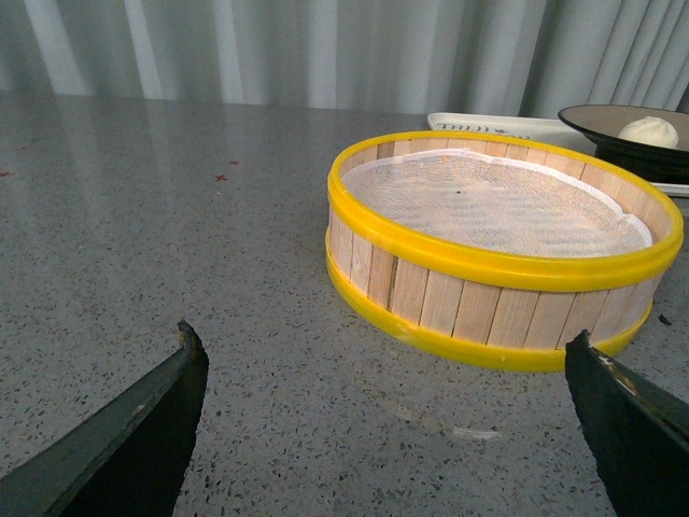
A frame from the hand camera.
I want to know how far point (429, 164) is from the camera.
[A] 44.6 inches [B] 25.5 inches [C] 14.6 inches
C
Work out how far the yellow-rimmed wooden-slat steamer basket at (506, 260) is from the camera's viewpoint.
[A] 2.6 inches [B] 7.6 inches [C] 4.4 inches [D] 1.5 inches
B
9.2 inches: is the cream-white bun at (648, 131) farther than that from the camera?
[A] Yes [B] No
A
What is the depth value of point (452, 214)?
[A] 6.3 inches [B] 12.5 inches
B
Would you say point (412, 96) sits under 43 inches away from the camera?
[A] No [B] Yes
B
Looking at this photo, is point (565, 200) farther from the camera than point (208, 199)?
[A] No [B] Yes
A
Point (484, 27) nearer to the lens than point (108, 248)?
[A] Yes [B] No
B
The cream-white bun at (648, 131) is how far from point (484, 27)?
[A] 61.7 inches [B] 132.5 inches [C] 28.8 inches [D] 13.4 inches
D
